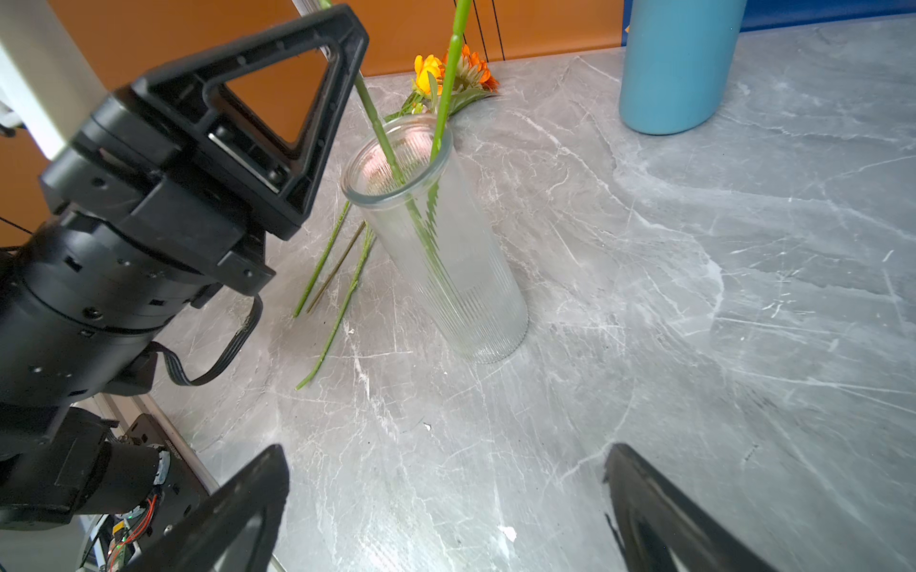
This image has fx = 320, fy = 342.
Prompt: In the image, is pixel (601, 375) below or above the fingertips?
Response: In the image, pixel (601, 375) is above the fingertips.

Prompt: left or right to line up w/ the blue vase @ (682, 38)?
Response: Right, judging by the image.

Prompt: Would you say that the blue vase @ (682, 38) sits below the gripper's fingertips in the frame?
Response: No.

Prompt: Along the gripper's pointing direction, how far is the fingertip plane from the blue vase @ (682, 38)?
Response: About 28.6 cm.

